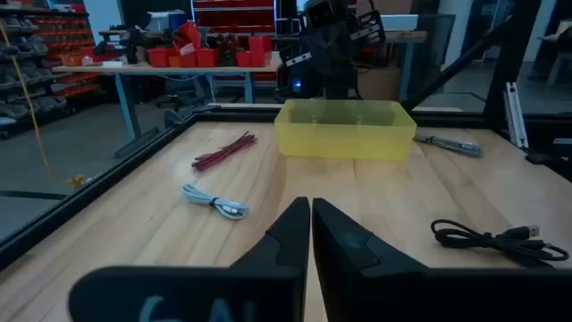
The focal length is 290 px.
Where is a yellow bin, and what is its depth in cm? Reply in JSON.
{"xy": [326, 129], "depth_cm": 52.1}
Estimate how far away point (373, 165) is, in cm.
51.8
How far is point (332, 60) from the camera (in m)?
0.518
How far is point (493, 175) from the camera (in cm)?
47.9
